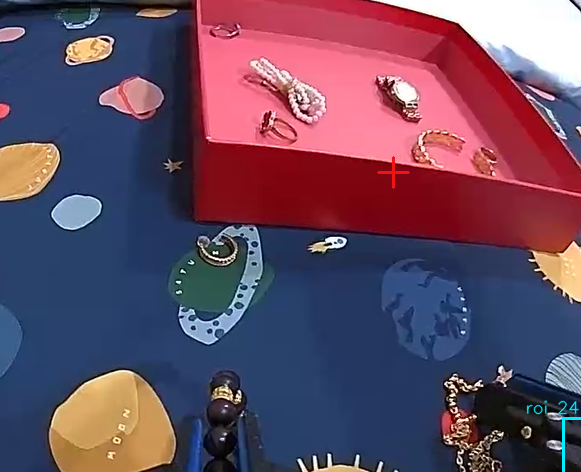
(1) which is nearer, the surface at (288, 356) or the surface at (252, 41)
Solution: The surface at (288, 356).
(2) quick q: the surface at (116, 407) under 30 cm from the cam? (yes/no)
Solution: Yes.
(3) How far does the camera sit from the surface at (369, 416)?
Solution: 20.1 cm.
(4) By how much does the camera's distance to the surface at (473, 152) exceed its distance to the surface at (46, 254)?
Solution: 15.4 cm.
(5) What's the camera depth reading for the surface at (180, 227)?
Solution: 24.5 cm.
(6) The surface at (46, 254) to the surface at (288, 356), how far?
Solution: 11.8 cm.
